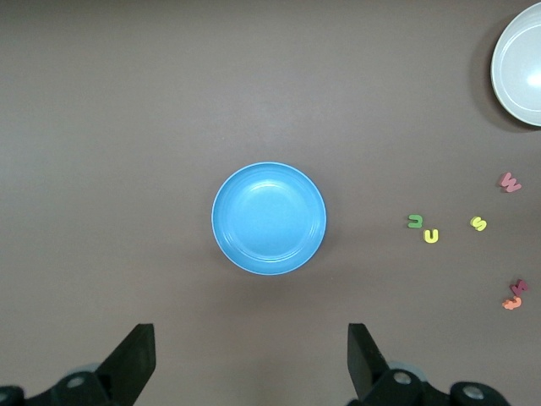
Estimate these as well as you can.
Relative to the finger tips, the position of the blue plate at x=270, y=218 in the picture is higher.
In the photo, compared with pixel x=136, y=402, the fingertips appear higher.
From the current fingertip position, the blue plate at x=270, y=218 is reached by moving 0.00 m right, 0.00 m up and 0.42 m forward.
